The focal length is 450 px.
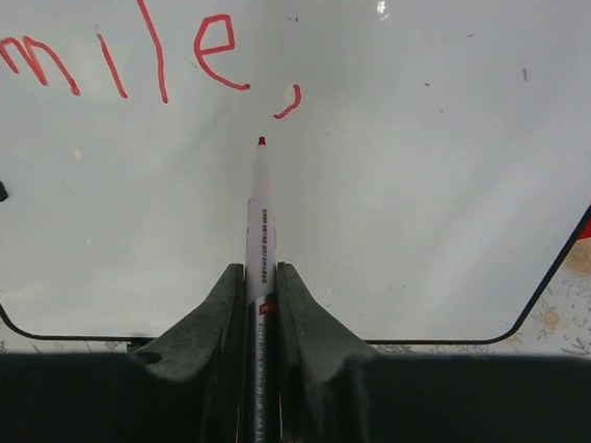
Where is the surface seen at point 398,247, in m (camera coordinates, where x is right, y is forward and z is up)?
(0.068, 0.304, -0.017)

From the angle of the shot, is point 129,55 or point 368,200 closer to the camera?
point 129,55

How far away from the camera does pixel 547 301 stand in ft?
1.402

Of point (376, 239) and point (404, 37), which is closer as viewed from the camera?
point (404, 37)

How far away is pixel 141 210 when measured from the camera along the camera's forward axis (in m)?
0.273

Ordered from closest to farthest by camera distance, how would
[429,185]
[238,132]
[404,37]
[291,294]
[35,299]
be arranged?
[291,294] → [404,37] → [238,132] → [429,185] → [35,299]

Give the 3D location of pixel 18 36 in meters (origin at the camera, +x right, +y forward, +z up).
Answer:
(-0.132, 0.202, 0.088)

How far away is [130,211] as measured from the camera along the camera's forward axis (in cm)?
27.2

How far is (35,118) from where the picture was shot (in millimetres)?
231

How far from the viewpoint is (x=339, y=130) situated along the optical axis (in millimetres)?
240

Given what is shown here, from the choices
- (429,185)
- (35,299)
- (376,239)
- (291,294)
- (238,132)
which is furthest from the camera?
(35,299)

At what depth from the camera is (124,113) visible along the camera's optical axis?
23.0 centimetres

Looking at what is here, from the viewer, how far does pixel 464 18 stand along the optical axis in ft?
0.670

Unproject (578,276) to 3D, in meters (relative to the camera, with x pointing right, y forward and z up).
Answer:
(0.260, 0.432, -0.051)

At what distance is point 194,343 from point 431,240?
24.3 centimetres

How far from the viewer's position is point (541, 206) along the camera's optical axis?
0.921 ft

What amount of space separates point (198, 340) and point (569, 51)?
0.221 meters

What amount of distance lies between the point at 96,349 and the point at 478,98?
0.360 metres

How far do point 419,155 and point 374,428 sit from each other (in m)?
0.233

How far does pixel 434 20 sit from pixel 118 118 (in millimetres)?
162

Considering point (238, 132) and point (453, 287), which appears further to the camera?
point (453, 287)

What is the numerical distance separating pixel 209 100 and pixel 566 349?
39.5 cm

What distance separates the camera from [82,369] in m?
0.031
